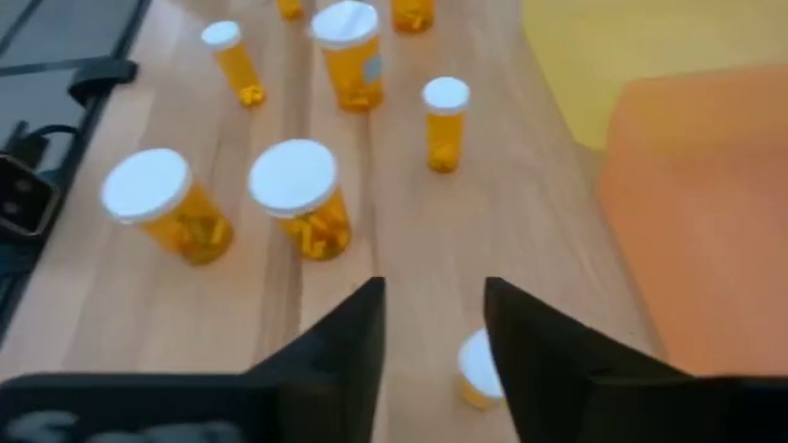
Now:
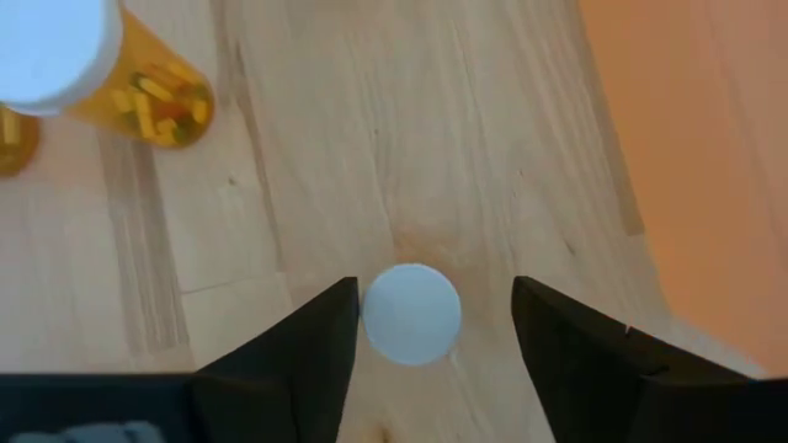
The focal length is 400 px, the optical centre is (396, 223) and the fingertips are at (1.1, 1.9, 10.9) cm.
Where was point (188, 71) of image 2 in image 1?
[342, 214]
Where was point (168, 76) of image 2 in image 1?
[328, 216]
